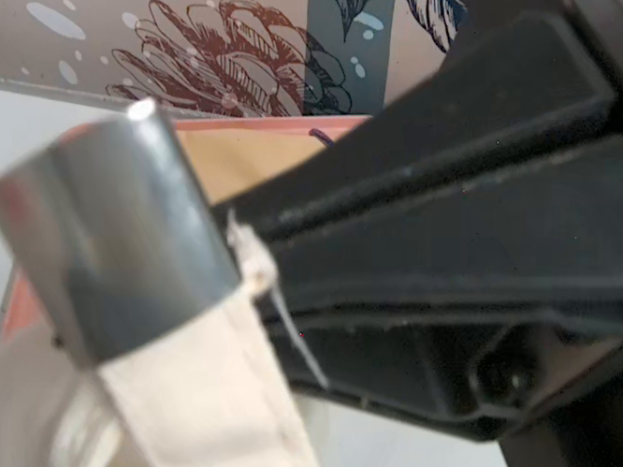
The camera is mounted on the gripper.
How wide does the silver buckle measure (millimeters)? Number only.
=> 22
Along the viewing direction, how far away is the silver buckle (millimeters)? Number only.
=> 69
